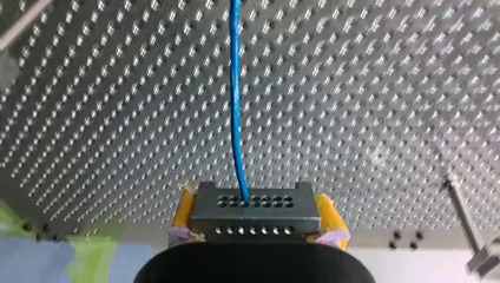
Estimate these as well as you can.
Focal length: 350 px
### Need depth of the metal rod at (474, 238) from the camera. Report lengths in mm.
~349 millimeters

